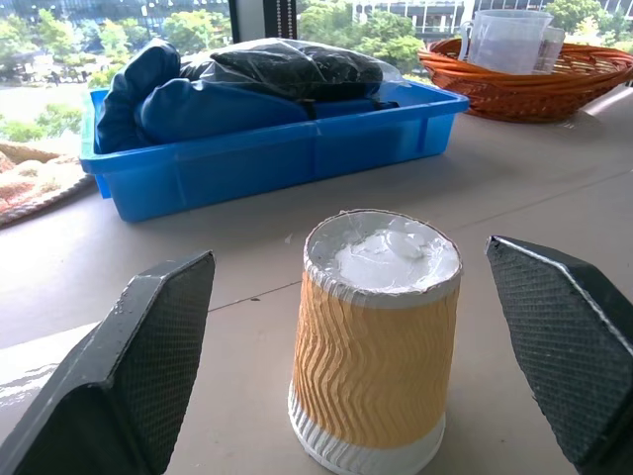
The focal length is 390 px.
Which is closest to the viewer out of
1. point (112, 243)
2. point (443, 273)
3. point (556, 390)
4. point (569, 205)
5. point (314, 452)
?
point (556, 390)

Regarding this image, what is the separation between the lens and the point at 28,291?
228 mm

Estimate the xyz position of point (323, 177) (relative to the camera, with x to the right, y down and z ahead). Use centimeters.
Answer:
(0.8, -5.4, 35.2)

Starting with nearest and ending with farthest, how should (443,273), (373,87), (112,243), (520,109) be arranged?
(443,273) < (112,243) < (373,87) < (520,109)

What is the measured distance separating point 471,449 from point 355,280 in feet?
0.28

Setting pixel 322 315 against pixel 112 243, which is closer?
pixel 322 315

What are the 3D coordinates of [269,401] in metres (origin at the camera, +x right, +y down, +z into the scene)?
(-0.019, 0.070, 0.164)

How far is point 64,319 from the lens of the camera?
0.21 m

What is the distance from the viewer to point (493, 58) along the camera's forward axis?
1.700 feet

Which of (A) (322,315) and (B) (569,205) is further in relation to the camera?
(B) (569,205)

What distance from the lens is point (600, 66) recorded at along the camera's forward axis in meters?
0.56

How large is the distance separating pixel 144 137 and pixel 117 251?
9.5 centimetres

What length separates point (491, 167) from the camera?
1.283ft

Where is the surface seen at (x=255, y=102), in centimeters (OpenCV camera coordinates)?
(-4.6, -10.4, 30.0)

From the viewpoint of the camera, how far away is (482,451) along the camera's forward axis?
0.472ft

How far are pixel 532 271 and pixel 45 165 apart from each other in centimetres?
39.0

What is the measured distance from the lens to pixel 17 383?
0.566 ft

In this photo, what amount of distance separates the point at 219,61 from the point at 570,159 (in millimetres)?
366

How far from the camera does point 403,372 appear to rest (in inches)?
4.85

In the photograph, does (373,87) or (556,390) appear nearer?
(556,390)

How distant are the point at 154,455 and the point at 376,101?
37.8 cm

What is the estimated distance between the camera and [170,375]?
72 mm

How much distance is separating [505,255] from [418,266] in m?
0.03
